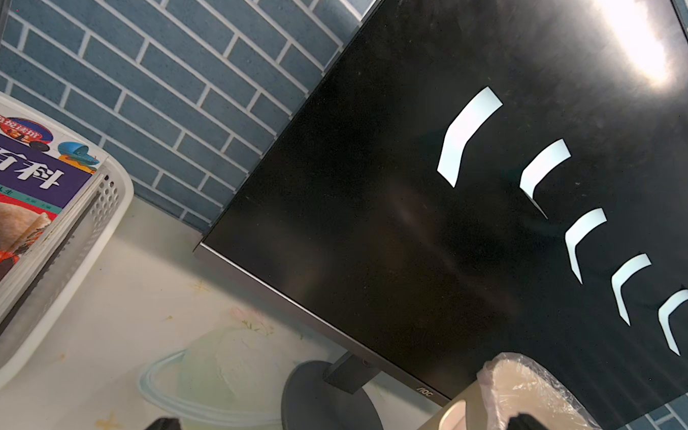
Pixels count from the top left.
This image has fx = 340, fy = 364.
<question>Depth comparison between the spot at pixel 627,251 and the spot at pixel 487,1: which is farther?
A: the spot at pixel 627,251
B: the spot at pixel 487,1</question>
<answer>A</answer>
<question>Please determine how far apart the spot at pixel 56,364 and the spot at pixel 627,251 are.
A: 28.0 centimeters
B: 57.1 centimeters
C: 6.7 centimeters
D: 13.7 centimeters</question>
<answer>B</answer>
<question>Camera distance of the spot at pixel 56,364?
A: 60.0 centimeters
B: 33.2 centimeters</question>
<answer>B</answer>
